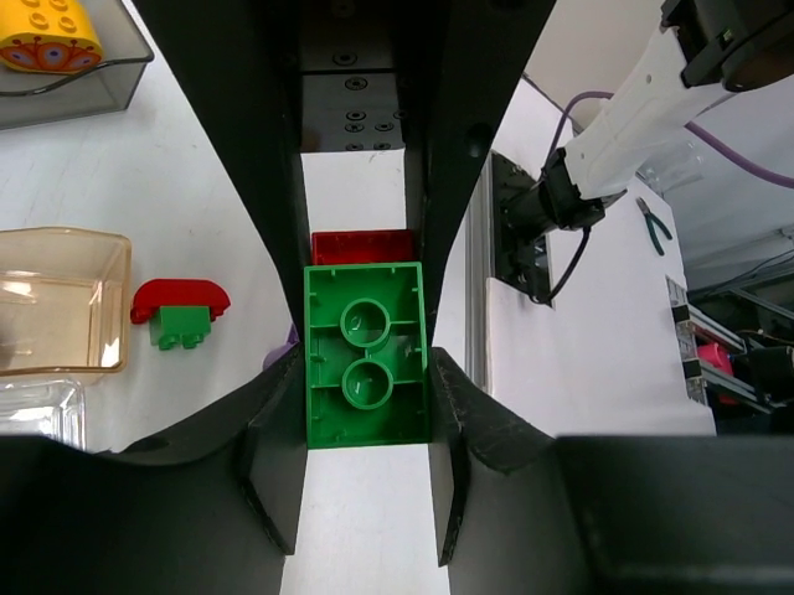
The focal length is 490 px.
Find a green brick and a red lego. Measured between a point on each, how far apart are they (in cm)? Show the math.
Green brick: at (365, 309), depth ≈ 13.6 cm
Red lego: at (158, 291), depth ≈ 31.6 cm
Gap across the image ≈ 14.4 cm
Depth gap = 31.6 - 13.6 = 18.0 cm
Distance = √(gap across the image² + depth gap²) = √(14.4² + 18.0²) = 23.1 cm
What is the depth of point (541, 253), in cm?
66.4
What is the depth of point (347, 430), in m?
0.131
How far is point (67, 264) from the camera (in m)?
0.302
